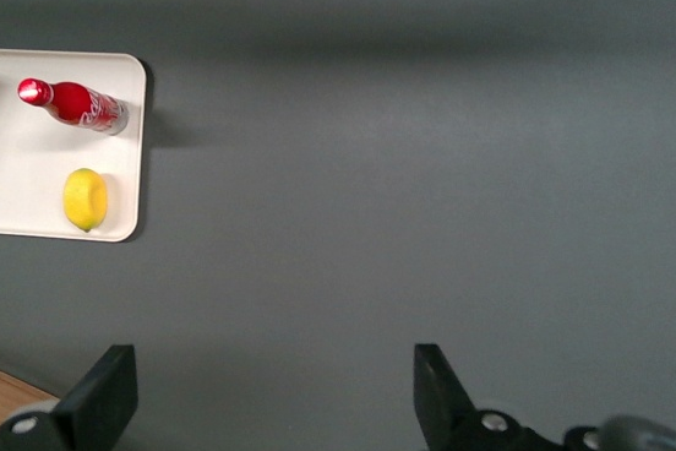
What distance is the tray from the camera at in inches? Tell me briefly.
26.9 inches from the camera.
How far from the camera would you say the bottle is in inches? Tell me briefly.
Roughly 21.4 inches.
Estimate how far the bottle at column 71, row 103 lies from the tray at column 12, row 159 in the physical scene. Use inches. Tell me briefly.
roughly 8.5 inches
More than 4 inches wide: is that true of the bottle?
No
